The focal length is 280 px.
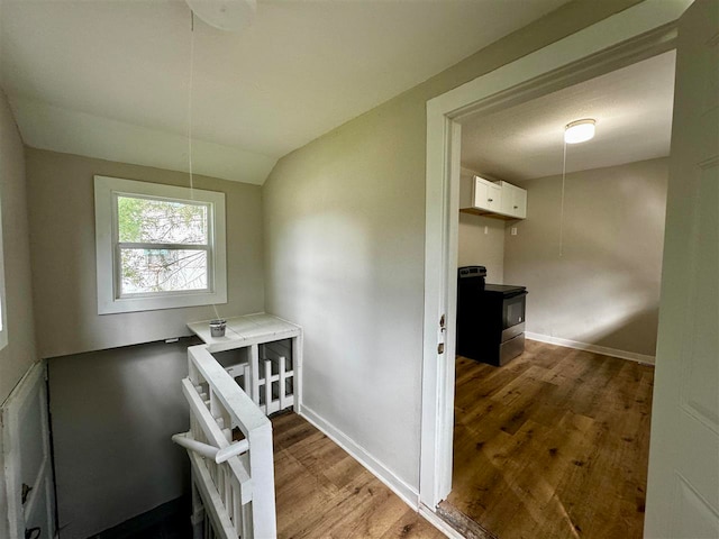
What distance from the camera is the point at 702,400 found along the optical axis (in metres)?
0.65

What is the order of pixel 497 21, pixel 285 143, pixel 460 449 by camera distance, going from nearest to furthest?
1. pixel 497 21
2. pixel 460 449
3. pixel 285 143

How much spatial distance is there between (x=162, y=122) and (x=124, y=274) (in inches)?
48.1

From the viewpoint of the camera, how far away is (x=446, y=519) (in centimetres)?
133

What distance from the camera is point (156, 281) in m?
2.39

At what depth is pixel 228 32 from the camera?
107 centimetres

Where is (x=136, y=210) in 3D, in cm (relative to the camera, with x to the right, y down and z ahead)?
(-181, -48, 227)

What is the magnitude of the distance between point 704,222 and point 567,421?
6.56 ft

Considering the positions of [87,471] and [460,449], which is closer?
[460,449]

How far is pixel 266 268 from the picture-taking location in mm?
2822

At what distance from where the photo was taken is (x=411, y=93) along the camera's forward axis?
141cm

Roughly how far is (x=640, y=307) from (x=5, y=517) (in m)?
5.08

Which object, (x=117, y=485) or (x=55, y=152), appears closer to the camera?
(x=55, y=152)

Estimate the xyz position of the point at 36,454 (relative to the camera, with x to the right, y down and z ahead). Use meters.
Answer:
(-2.00, 1.14, 1.73)

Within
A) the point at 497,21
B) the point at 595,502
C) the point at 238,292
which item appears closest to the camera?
the point at 497,21

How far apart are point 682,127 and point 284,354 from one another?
8.57ft

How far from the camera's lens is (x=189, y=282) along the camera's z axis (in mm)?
2535

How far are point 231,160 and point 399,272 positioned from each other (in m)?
1.87

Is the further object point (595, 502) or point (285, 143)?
point (285, 143)

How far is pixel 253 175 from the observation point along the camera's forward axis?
2672 millimetres

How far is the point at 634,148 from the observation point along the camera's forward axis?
106 inches

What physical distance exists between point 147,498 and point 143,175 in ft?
9.04

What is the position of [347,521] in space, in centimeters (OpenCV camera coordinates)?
(-6, 123, 137)
